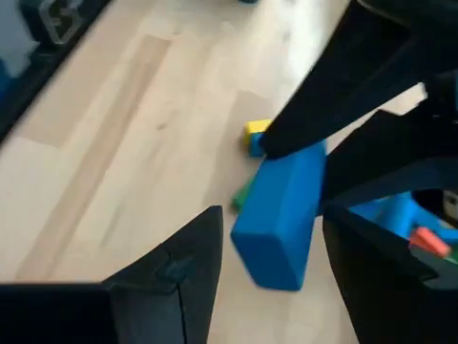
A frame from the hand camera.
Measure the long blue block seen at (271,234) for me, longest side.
I'd guess 4.1 cm.
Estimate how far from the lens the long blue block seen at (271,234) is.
It's 8.0 cm away.
